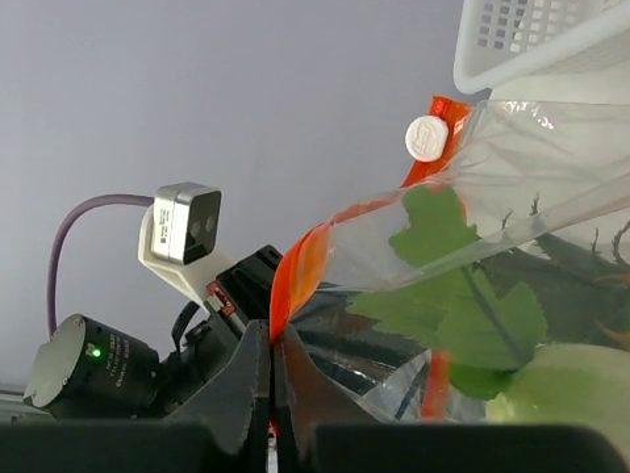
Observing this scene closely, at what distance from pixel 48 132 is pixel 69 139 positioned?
0.03 meters

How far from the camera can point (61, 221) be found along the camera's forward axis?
2.117 feet

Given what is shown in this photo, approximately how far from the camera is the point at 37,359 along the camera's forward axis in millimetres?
291

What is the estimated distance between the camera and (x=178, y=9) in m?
0.56

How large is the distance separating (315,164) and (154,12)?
0.836ft

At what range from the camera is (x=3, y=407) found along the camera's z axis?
0.73 metres

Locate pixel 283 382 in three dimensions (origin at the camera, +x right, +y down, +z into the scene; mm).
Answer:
(-6, 28, 96)

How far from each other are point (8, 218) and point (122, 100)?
220 mm

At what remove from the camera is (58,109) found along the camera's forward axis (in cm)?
58.8

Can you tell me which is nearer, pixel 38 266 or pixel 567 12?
pixel 567 12

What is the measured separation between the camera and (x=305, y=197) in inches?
26.89

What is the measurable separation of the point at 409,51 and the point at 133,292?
1.559 feet

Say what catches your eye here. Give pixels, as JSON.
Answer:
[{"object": "bag", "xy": [563, 160]}, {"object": "zipper", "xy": [300, 272]}]

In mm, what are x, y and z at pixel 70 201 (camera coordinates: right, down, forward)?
(-312, -45, 637)

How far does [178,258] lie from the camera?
29.4 centimetres

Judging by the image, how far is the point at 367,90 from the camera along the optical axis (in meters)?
0.63

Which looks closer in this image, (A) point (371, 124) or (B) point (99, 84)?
(B) point (99, 84)

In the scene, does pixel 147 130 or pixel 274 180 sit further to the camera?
pixel 274 180
